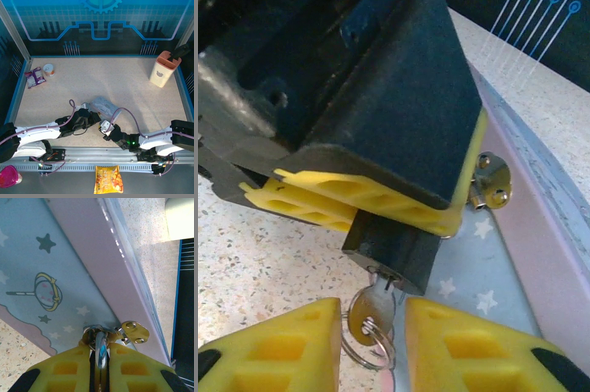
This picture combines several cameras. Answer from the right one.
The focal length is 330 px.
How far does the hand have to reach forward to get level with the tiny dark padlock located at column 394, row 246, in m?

0.010 m

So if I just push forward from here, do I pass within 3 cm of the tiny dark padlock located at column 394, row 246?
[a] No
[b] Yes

[b] Yes

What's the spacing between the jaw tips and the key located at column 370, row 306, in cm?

0.4 cm

